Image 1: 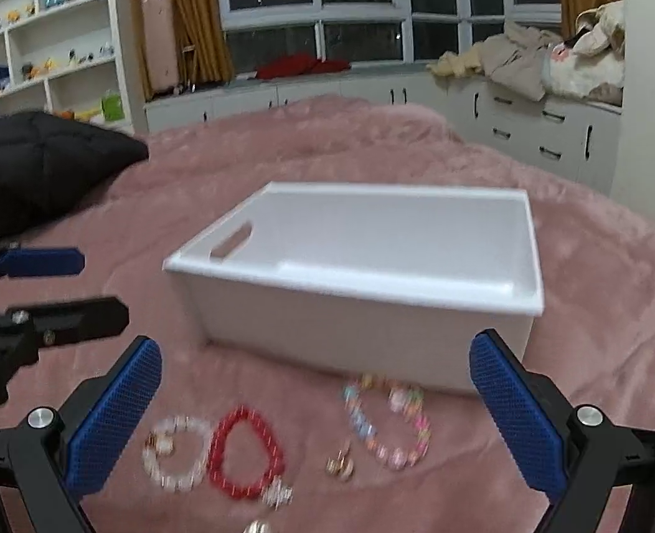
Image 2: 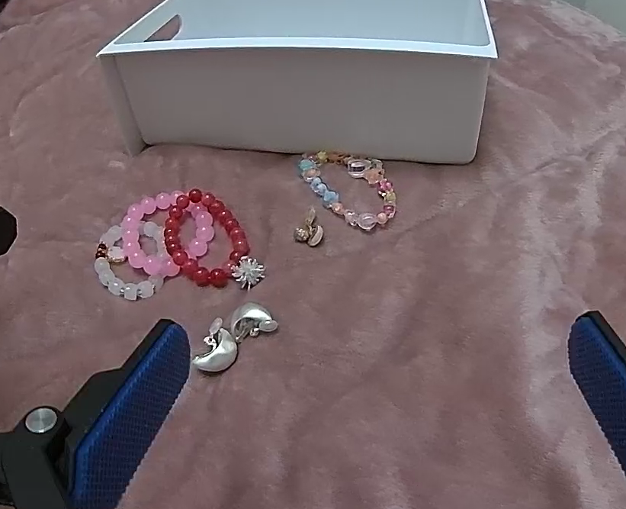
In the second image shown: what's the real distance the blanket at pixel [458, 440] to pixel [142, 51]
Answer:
That's roughly 12.3 in.
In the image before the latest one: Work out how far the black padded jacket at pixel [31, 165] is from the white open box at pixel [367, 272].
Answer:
My estimate is 23.4 in.
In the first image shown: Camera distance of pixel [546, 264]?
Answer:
I'd estimate 14.4 in.
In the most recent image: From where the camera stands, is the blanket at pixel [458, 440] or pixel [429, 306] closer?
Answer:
The blanket at pixel [458, 440], by the look of it.
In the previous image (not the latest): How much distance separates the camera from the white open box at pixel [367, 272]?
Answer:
About 17.0 in.
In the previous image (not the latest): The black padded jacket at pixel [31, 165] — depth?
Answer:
The depth is 20.0 in.
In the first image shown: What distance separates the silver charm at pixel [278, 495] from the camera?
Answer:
Estimated at 8.4 in.
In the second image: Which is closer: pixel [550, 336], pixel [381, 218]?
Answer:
It looks like pixel [550, 336] is nearer.
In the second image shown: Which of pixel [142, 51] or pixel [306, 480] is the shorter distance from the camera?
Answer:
Pixel [306, 480] is closer.
